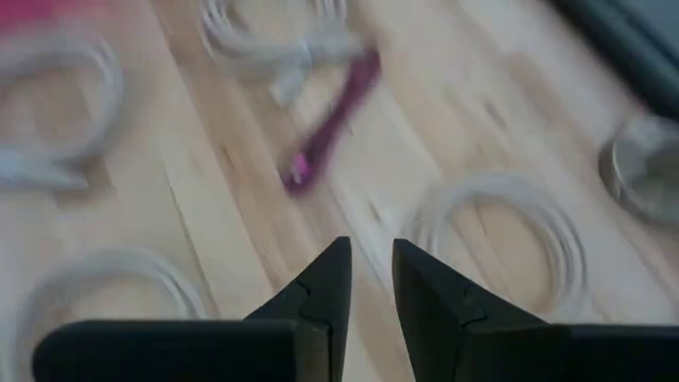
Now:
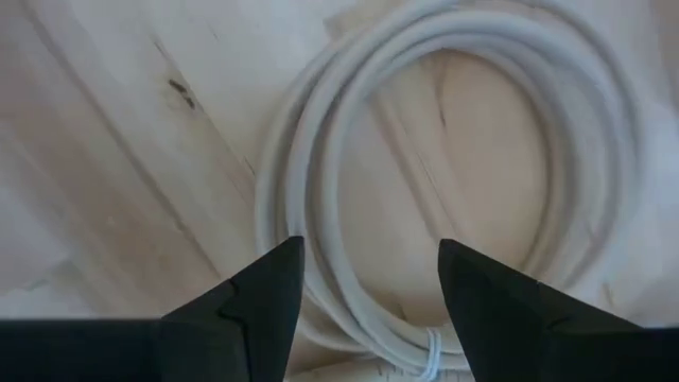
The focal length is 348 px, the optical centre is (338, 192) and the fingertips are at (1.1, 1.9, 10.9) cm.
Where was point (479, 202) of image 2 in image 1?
[511, 265]
